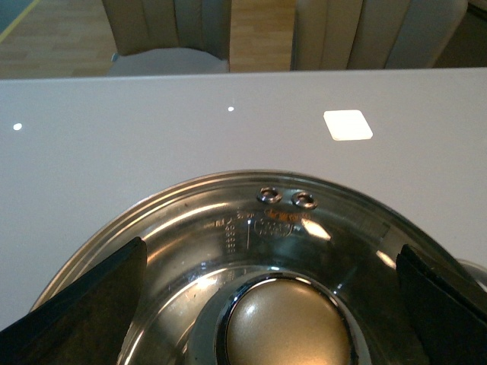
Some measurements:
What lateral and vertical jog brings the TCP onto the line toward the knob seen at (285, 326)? Approximately 0.2in right and 0.5in down.
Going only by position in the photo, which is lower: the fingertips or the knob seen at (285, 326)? In the photo, the knob seen at (285, 326) appears lower than the fingertips.
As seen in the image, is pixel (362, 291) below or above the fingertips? Pixel (362, 291) appears below the fingertips in the image.
